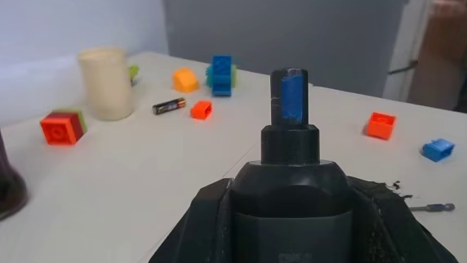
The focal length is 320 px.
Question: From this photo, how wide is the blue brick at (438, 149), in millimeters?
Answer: 34 mm

